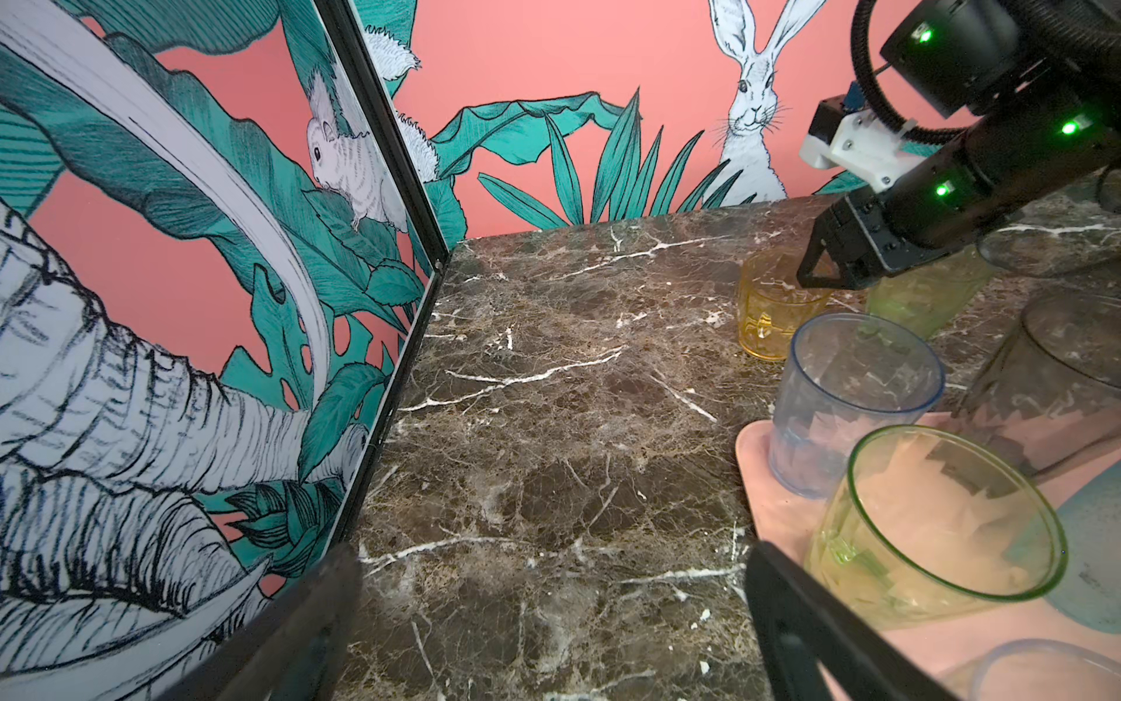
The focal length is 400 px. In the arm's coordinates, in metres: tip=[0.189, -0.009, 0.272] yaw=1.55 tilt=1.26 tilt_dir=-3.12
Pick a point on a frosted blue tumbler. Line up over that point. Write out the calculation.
Frosted blue tumbler: at (862, 373)
Where the gripper would land: (602, 696)
Offset right in the picture ≈ 0.216 m
Offset up in the picture ≈ 0.157 m
Picture right, in the arm's axes = (cos(yaw), sin(yaw)) = (cos(1.55), sin(1.55)) = (0.021, 1.000)
Picture up, in the arm's axes = (-sin(yaw), cos(yaw)) = (-1.000, 0.021)
Move = offset right · picture right + offset up · picture up = 0.216 · (0.021, 1.000) + 0.157 · (-1.000, 0.021) = (-0.152, 0.219) m
Target = tip + move = (0.189, -0.009) + (-0.152, 0.219) = (0.037, 0.210) m
Distance to move = √((-0.152)² + 0.219²) = 0.267 m
Lined up to begin with (within 0.02 m)? 0.267 ≥ 0.02, so no
